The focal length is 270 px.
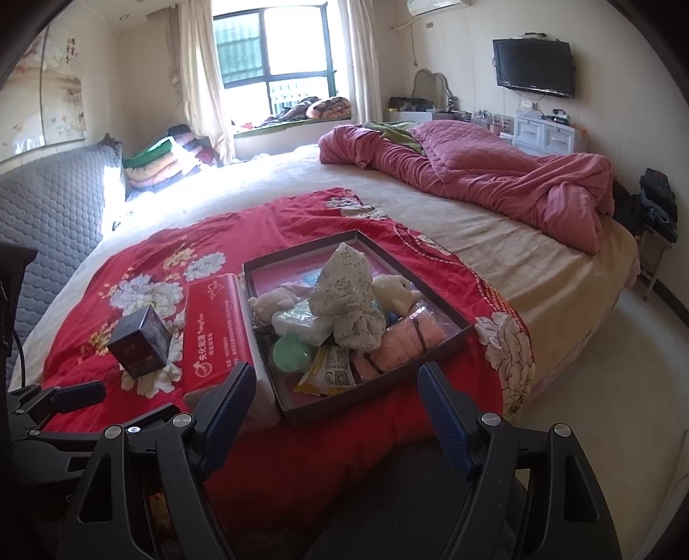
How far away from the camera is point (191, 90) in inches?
68.67

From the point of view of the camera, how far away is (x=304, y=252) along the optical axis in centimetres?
48.2

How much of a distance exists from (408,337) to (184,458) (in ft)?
0.764

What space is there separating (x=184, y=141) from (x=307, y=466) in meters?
2.649

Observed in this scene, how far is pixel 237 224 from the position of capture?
68.2 cm

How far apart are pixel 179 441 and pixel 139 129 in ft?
10.527

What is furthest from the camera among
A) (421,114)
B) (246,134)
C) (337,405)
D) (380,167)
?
(246,134)

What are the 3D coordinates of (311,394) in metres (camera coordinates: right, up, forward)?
(-0.029, -0.103, 0.262)

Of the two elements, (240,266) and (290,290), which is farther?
(240,266)

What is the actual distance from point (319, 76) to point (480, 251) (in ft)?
12.635

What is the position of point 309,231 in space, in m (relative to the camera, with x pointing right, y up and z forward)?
(-0.067, 0.139, 0.574)

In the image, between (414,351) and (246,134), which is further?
(246,134)

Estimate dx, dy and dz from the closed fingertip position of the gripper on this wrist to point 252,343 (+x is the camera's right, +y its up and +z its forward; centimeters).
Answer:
(-8.4, -1.0, 11.4)

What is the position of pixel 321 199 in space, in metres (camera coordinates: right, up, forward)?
(-0.052, 0.281, 0.744)

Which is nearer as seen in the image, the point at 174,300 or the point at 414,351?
the point at 414,351

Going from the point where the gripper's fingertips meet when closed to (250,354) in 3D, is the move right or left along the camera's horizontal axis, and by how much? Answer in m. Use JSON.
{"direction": "left", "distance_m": 0.080}

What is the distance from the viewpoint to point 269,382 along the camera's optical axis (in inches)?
9.04

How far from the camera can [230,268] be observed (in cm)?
50.1

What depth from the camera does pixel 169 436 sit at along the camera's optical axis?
0.204 ft

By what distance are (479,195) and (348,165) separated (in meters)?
0.696

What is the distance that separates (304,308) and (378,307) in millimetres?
84

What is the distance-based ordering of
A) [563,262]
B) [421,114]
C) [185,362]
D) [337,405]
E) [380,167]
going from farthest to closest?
[421,114] → [380,167] → [563,262] → [337,405] → [185,362]

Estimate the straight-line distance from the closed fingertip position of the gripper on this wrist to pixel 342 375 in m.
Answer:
0.132

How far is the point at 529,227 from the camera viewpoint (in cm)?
53.0

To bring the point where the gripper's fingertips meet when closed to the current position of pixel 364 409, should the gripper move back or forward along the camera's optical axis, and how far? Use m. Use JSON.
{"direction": "forward", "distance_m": 0.120}

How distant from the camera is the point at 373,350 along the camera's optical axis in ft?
0.877

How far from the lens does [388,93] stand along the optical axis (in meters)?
2.620
